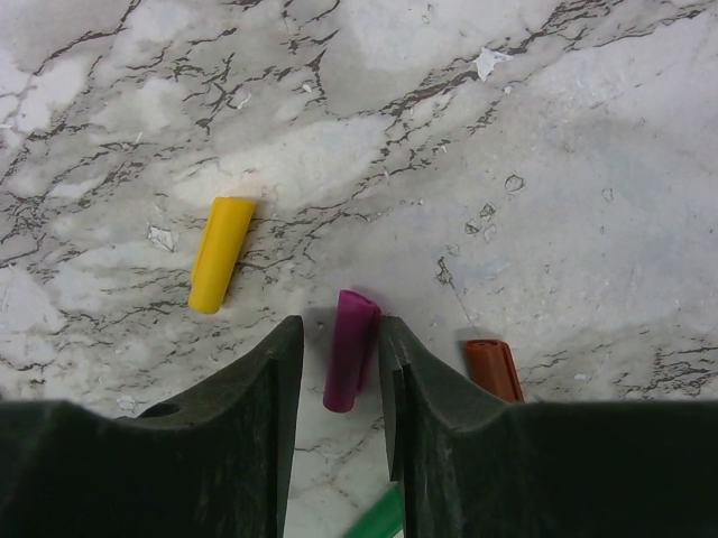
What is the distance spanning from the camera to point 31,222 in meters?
0.161

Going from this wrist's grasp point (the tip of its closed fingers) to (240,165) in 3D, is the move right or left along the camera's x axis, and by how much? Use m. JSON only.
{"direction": "left", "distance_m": 0.034}

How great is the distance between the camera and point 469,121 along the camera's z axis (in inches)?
5.37

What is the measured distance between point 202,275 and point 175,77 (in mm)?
66

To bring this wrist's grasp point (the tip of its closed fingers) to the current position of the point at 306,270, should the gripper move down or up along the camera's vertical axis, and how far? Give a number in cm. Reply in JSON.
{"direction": "up", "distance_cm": 1.8}

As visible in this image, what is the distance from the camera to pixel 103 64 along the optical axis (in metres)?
0.147

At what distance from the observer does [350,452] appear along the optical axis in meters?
0.164

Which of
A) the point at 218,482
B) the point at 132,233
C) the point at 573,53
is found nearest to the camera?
the point at 218,482

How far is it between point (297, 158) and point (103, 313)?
0.095m

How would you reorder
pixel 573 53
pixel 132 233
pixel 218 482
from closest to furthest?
pixel 218 482 → pixel 573 53 → pixel 132 233

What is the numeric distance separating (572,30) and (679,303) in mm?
91

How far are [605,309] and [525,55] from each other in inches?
3.29

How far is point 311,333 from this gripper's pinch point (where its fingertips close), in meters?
0.014

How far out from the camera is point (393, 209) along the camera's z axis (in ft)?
0.474

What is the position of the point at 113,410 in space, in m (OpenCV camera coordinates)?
(-0.098, 0.055, 0.173)

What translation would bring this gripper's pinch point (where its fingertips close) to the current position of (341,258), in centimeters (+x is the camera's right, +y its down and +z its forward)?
(0.0, -2.3, 0.1)

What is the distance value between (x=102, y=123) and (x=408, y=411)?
14.5 cm

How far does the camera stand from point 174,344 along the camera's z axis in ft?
0.538

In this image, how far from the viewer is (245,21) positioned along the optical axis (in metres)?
0.139

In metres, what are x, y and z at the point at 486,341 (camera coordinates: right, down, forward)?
(0.042, 0.024, 0.148)

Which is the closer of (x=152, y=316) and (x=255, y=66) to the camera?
(x=255, y=66)

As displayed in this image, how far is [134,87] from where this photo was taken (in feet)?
0.482

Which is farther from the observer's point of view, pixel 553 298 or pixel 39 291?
pixel 39 291

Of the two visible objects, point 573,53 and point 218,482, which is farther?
point 573,53

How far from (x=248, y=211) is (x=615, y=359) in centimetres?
13.0

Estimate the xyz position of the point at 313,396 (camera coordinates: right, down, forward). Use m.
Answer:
(-0.017, 0.046, 0.161)

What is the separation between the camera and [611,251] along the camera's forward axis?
139 millimetres
